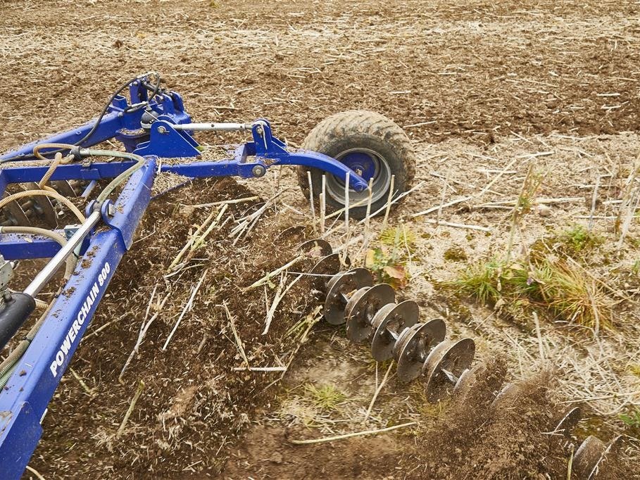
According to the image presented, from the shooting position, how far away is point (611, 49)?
781 centimetres

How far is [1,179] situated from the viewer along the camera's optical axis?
4.00m

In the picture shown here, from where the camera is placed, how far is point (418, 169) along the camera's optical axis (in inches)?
223

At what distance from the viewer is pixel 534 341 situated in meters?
3.88

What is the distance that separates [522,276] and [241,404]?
2017 millimetres

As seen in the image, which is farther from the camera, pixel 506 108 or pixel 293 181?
pixel 506 108

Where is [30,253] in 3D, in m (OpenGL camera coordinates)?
(-1.56, -0.07, -3.37)

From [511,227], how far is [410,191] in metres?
0.81

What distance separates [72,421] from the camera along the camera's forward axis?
342 cm

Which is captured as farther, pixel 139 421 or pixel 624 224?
pixel 624 224

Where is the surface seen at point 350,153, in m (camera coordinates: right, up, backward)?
(0.23, 0.66, -4.80)

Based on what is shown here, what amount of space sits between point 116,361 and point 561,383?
2563mm

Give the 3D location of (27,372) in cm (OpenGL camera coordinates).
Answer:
(-112, -51, -240)

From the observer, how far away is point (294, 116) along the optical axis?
659 cm

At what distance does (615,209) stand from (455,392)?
2.61 metres

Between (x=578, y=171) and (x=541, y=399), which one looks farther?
(x=578, y=171)

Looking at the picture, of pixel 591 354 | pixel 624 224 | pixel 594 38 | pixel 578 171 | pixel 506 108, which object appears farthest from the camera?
pixel 594 38

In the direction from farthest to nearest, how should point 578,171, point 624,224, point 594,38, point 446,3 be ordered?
1. point 446,3
2. point 594,38
3. point 578,171
4. point 624,224

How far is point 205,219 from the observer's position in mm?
4668

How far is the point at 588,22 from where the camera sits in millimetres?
8664

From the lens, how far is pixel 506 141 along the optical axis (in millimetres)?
6027

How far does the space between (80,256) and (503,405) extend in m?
2.24

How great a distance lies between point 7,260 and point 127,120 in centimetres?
173
